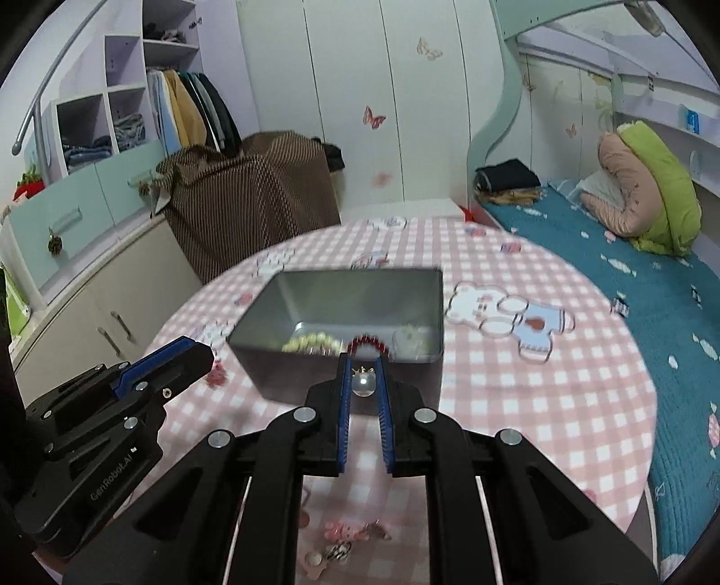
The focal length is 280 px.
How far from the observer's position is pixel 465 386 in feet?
0.633

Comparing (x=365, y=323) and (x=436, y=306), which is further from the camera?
(x=365, y=323)

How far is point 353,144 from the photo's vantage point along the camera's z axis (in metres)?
1.343

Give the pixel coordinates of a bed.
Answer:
(629, 278)

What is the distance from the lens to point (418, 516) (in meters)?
0.122

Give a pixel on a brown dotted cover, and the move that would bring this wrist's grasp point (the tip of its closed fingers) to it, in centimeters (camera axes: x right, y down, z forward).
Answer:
(252, 199), offset (-33.2, -32.5, 64.9)

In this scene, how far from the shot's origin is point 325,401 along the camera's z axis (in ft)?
0.292

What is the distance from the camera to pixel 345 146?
1351 mm

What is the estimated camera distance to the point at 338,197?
152.1 cm

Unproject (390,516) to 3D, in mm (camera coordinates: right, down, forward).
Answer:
(18, 133, 125)

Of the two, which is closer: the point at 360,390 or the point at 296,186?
the point at 360,390

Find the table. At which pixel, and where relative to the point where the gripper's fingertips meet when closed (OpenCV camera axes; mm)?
(539, 396), offset (135, 42, 38)

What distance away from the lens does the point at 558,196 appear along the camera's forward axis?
1221 millimetres

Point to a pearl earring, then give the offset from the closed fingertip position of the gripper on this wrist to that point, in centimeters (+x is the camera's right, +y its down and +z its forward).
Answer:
(363, 384), offset (0.1, 0.6, -0.6)

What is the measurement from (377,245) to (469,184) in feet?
4.193

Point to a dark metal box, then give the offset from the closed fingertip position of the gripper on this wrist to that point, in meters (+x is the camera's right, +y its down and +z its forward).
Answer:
[342,314], offset (-0.018, -0.016, 0.131)

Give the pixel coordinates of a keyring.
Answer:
[345, 540]

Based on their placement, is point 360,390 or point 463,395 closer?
point 360,390

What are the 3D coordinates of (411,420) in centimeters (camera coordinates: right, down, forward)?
(1.6, 3.9, 7.8)

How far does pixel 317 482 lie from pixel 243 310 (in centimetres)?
23.4

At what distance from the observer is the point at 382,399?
0.303ft

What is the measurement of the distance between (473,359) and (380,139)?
1409 mm

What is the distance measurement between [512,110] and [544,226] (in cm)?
72.7
